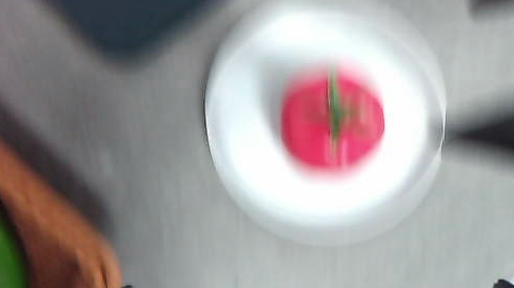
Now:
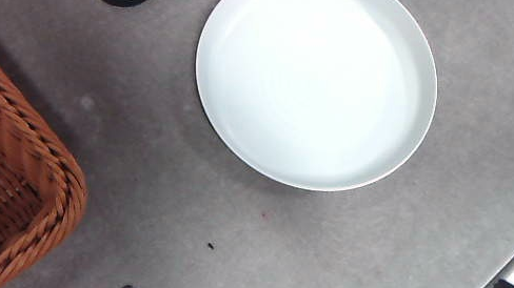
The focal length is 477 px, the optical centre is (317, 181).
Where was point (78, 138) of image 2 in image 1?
[103, 195]
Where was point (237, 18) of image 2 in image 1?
[238, 56]
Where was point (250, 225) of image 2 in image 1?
[269, 260]
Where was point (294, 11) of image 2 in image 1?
[295, 38]
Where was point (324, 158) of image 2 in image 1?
[334, 190]
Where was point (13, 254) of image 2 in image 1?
out of view
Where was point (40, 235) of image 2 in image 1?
out of view
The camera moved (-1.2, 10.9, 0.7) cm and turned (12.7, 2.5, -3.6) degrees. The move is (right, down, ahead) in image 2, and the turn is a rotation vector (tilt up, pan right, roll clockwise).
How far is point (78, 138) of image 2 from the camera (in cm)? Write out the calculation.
In image 1: (103, 195)
Lens distortion: small
Corrected for the turn = (103, 195) rotated by (-12.7, -2.5, 3.6) degrees = (67, 290)
Parallax in y = 290 - 138 = 152 px
Pixels from centre = 290 - 181 = 109 px
Depth = (focal length × move down - pixels from centre × move ahead) / parallax = (477 × 10.9 - 109 × 0.7) / 152 = (5199.3 - 76.3) / 152 = 5123 / 152 = 33.7 cm
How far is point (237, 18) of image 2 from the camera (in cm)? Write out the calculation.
In image 1: (238, 56)
Lens distortion: small
Corrected for the turn = (238, 56) rotated by (-12.7, -2.5, 3.6) degrees = (224, 159)
Parallax in y = 159 - 18 = 141 px
Pixels from centre = 159 - 181 = -22 px
Depth = (focal length × move down - pixels from centre × move ahead) / parallax = (477 × 10.9 - (-22) × 0.7) / 141 = (5199.3 - (-15.4)) / 141 = 5214.7 / 141 = 37.0 cm
